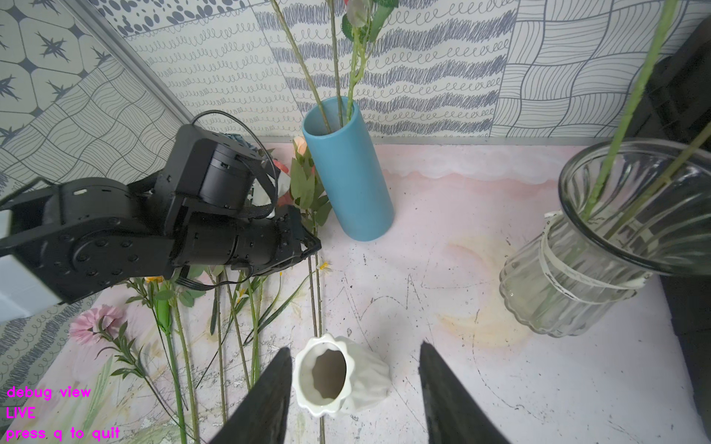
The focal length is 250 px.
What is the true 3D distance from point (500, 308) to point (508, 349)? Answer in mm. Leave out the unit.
47
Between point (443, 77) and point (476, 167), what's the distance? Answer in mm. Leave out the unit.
160
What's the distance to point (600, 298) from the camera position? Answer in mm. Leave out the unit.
210
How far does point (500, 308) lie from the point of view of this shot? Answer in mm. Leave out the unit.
337
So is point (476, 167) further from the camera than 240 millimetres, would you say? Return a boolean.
true
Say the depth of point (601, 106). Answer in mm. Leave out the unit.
397
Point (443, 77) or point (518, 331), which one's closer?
point (518, 331)
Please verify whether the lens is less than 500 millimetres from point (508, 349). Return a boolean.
true
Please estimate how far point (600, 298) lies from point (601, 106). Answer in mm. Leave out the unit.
353
